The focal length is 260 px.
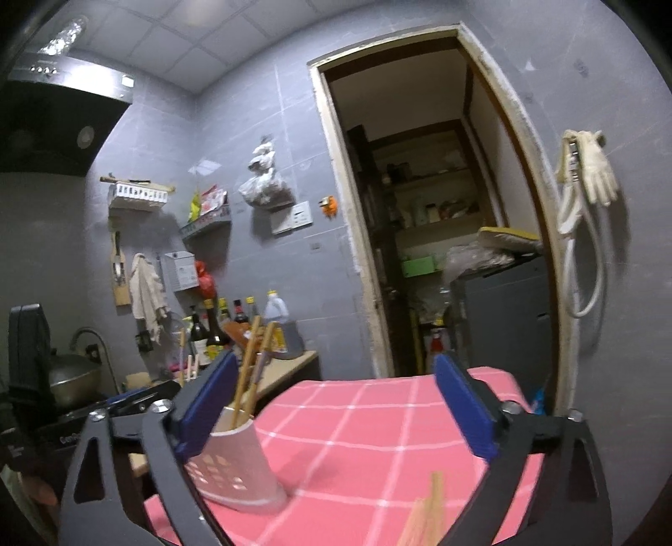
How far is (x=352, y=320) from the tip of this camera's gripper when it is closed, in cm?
77.7

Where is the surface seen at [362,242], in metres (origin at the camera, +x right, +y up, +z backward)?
(0.100, 0.133, -0.880)

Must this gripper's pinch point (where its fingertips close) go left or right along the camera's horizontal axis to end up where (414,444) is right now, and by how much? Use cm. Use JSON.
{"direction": "right", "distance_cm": 11.1}

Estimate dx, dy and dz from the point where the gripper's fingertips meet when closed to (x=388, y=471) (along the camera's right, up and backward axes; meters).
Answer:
(0.068, -0.204, -0.125)

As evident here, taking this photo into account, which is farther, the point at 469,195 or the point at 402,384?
the point at 469,195

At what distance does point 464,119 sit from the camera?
5.289 ft

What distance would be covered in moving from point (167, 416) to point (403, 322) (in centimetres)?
157.5

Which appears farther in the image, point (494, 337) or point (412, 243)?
point (412, 243)

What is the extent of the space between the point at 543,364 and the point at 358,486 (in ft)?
4.073

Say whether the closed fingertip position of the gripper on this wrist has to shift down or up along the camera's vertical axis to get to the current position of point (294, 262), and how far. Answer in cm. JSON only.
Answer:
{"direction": "up", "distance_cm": 10.5}

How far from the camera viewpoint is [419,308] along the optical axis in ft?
6.634

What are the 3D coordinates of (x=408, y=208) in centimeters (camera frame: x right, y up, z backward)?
(62.3, 60.4, -203.4)

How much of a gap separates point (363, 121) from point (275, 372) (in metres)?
2.042

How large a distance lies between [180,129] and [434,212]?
1.918 metres

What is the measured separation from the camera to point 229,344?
0.909 m

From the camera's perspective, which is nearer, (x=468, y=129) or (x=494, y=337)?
(x=494, y=337)

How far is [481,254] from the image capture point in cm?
113.5

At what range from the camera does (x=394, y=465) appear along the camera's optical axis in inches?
10.37

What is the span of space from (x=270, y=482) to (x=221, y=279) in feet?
3.321

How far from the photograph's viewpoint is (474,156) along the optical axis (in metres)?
1.679

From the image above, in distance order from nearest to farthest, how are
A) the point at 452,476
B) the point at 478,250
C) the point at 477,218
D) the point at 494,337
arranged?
the point at 452,476 → the point at 494,337 → the point at 478,250 → the point at 477,218

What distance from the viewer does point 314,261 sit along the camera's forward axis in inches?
36.62

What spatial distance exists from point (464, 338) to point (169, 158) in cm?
181.2

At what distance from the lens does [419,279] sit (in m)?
1.997

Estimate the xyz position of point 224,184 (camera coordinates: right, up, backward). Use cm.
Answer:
(-50.9, 45.0, -107.2)

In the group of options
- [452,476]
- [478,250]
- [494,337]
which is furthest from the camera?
[478,250]

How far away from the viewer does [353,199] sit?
0.879 m
